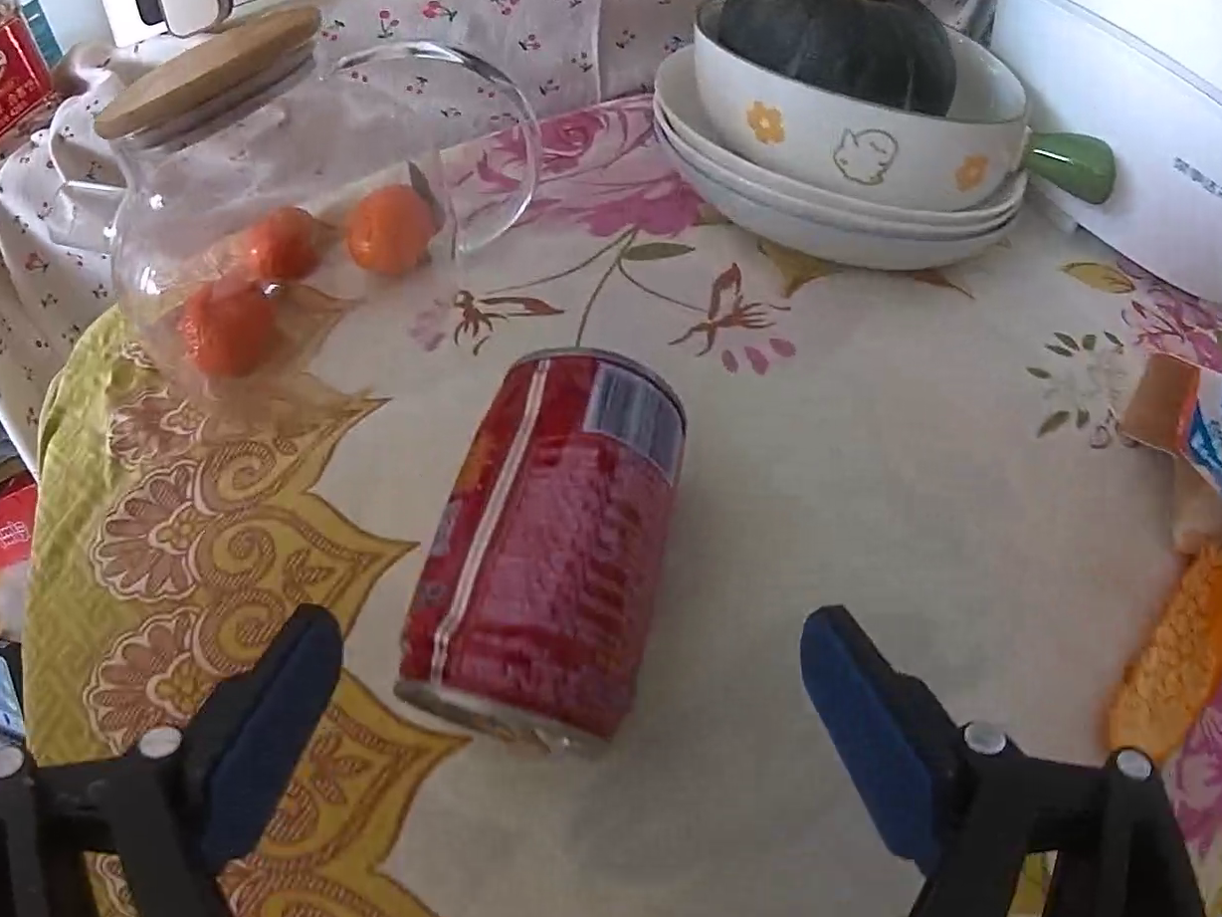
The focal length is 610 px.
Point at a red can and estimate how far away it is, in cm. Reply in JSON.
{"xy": [526, 627], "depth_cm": 10.8}
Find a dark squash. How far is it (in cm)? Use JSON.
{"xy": [831, 25], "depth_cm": 16.0}
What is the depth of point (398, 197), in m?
0.230
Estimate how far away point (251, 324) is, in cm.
22.1
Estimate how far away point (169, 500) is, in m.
0.194
